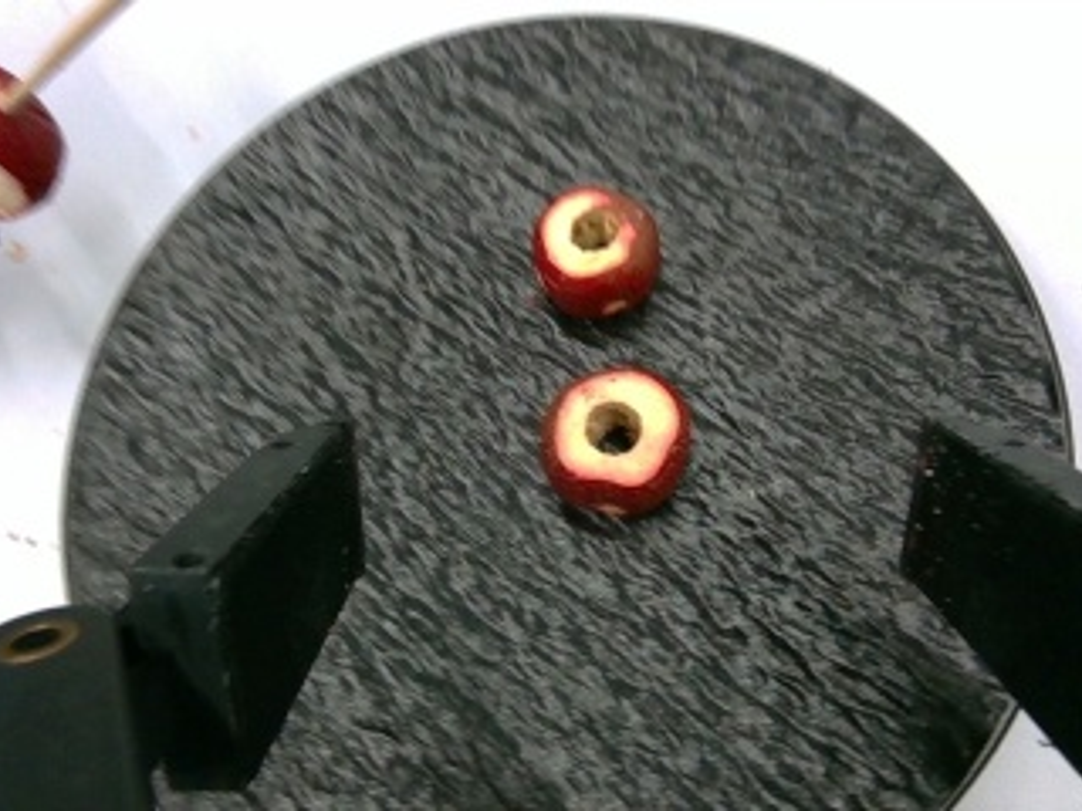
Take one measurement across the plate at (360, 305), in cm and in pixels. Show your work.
Real span ~ 20.7 cm
Opposite edges: (79, 415), (1066, 415)
Apparent span = 1066 - 79 = 987 px
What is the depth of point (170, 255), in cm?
17.9
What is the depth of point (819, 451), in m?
0.15
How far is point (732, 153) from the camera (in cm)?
17.7
